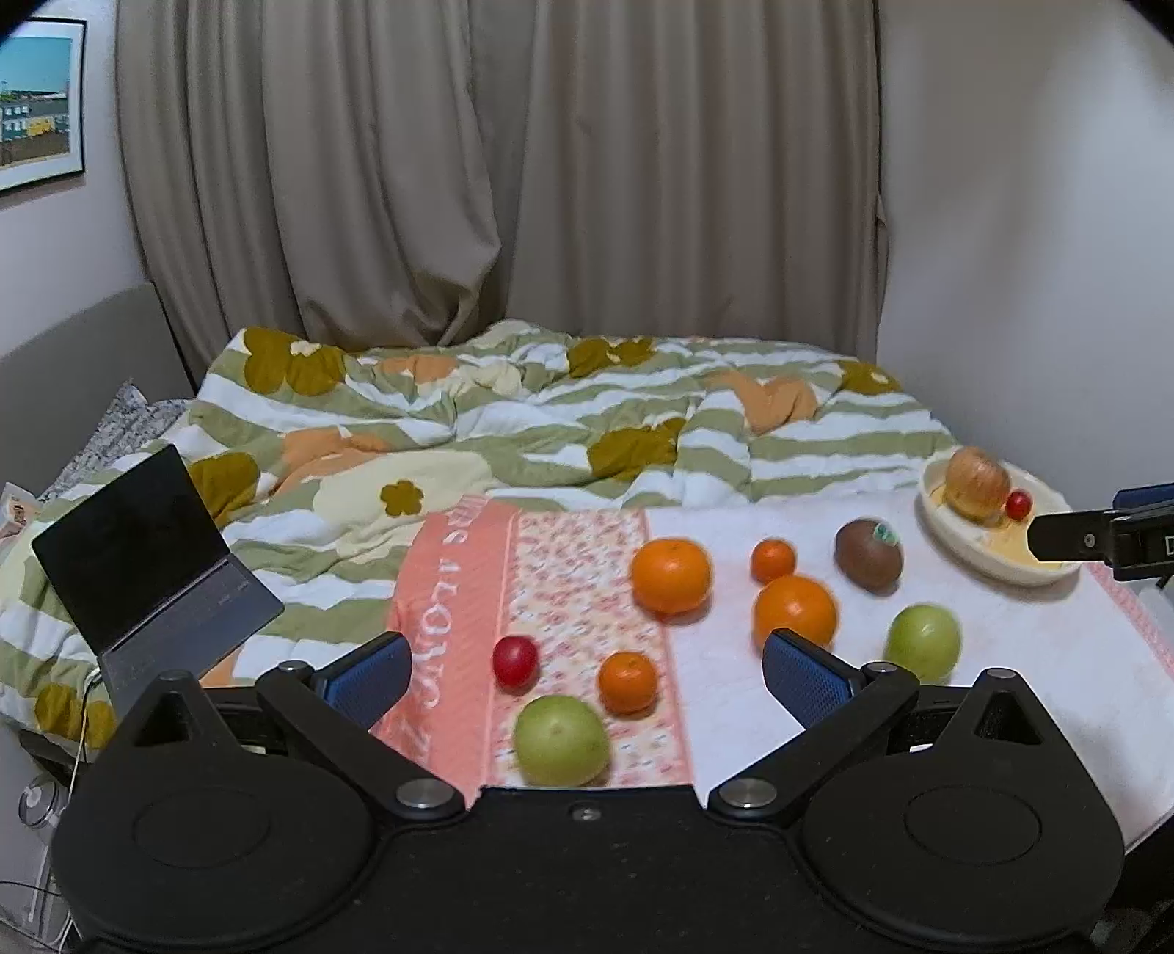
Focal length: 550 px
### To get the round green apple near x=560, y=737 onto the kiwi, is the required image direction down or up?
up

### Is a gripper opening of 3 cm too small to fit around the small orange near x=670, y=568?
Yep.

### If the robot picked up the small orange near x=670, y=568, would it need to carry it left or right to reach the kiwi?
right

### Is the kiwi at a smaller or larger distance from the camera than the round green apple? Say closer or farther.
farther

